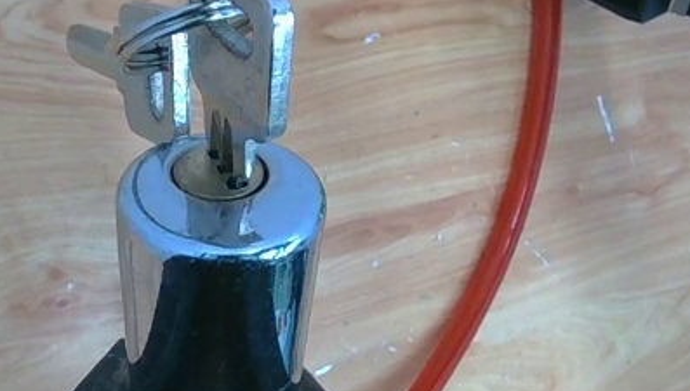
From the spot at (228, 11), how far is the spot at (386, 28)? Use centimetres. Round it. Leave out the unit. Answer: 28
How far away from the viewer does the spot at (663, 23) sit? Use centimetres. Round it. Leave out the unit. Answer: 48
Quick one: the spot at (386, 28) nearer the lens than the spot at (683, 136)? Answer: yes
Tell me the distance from the viewpoint to the spot at (532, 164). Use centimetres. Round it. Leave out the unit. Answer: 40
Can you tell if the spot at (463, 343) is more than 50 cm away from the camera? Answer: no
More than 21 cm between the camera and the spot at (228, 11)? Answer: no
